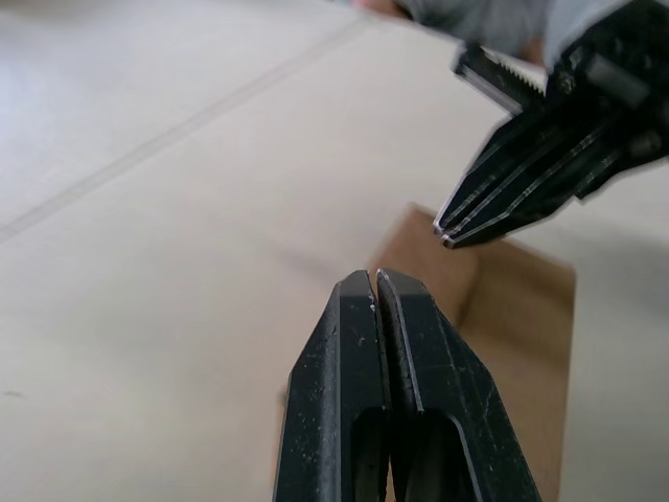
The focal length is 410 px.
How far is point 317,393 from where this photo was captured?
61 millimetres

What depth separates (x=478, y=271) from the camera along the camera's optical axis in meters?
0.145

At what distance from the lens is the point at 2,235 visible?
0.197 m

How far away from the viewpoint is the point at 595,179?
13.2cm

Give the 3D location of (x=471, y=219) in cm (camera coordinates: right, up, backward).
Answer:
(4.1, 0.9, -12.4)

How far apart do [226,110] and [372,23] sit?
28.4cm

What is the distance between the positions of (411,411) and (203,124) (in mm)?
268

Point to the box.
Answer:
(517, 315)

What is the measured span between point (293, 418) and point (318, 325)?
18 mm

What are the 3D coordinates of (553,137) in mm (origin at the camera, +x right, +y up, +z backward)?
(73, 38, -136)

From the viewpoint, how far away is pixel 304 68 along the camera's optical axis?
362 mm

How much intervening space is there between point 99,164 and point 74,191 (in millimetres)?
26

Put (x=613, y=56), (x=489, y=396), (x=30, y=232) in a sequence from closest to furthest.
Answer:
(x=489, y=396), (x=613, y=56), (x=30, y=232)

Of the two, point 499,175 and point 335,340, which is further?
point 499,175

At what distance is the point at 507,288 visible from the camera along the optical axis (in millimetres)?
147

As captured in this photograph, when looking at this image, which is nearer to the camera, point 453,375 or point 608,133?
point 453,375

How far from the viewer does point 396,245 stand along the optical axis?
0.139m

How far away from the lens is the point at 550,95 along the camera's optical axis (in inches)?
5.69
